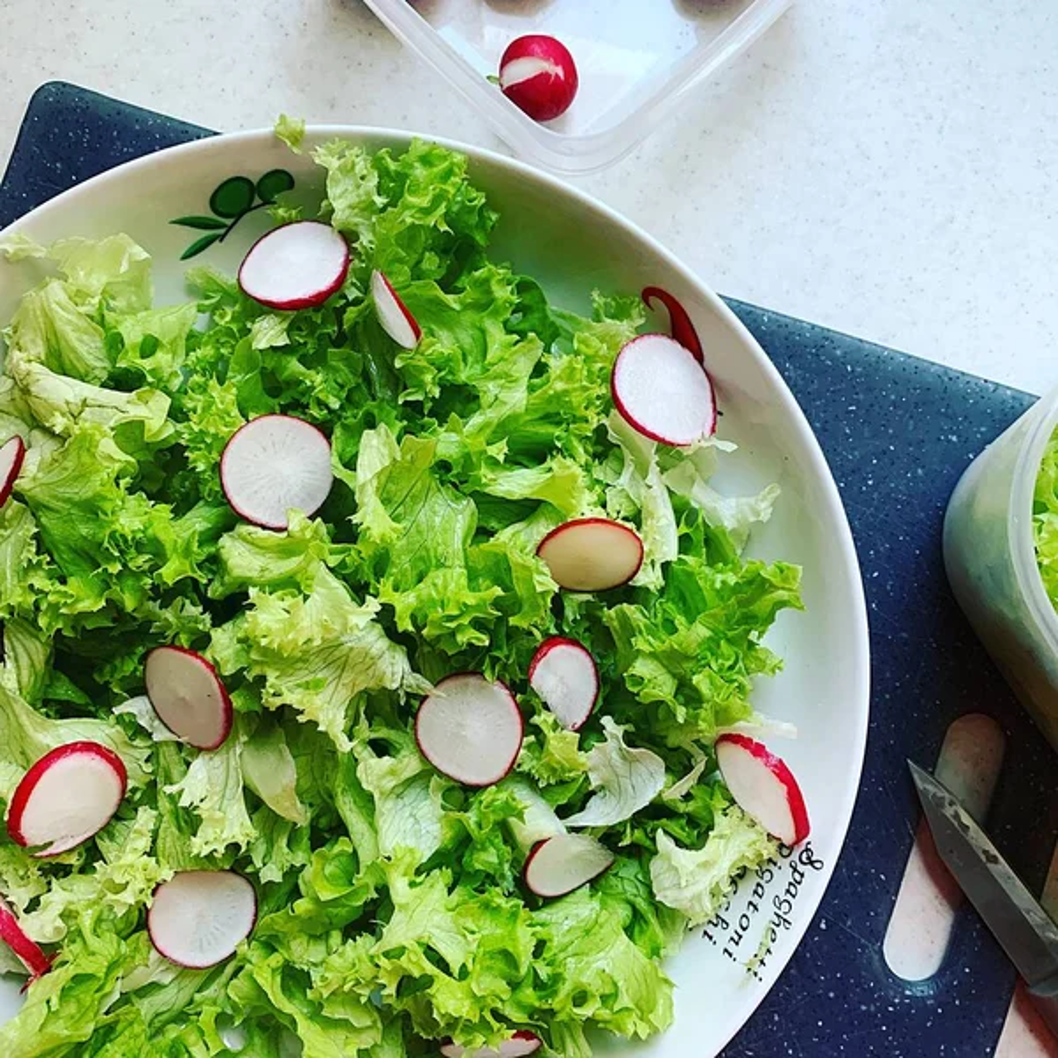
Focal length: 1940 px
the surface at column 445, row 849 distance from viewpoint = 0.54 metres
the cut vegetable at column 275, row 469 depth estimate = 0.54 metres
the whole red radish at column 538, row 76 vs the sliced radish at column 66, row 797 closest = the sliced radish
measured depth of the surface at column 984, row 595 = 0.59 metres
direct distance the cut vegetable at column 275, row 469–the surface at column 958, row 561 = 0.22 metres
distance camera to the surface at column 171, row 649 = 0.53 metres
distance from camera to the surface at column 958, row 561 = 0.61 metres
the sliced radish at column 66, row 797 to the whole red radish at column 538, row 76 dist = 0.28 metres
